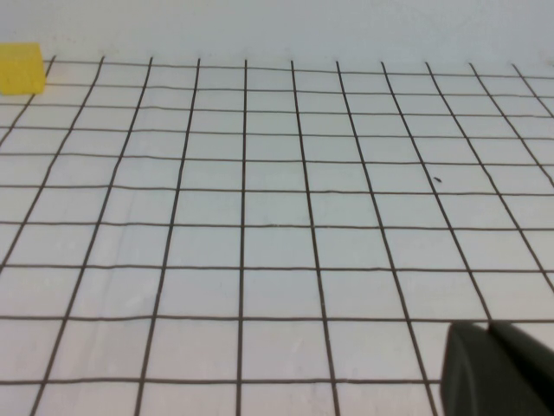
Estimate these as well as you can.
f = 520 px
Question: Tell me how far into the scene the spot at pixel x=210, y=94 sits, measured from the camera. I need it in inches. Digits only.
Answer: 21.0

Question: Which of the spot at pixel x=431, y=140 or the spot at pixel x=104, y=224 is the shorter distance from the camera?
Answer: spot at pixel x=104, y=224

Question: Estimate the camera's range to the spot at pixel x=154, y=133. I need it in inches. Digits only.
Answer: 18.7

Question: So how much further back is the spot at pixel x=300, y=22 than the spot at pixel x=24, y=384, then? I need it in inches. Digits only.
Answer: 10.7

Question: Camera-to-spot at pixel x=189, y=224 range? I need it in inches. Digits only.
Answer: 15.3

